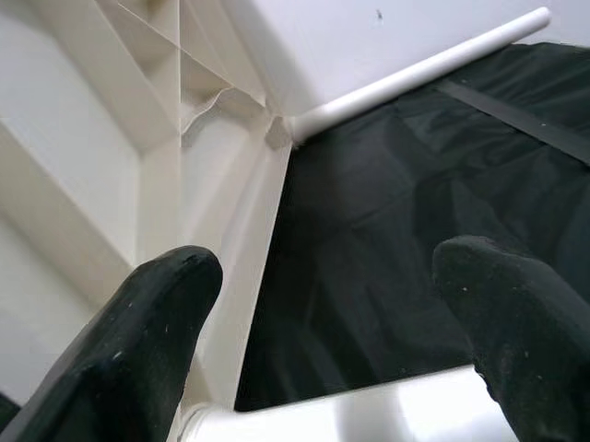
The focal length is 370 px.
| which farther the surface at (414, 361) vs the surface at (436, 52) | the surface at (436, 52) |
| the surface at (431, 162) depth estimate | 35.8 cm |
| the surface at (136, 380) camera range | 6.0 cm |
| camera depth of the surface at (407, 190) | 34.0 cm |
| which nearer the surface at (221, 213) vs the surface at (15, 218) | the surface at (15, 218) |
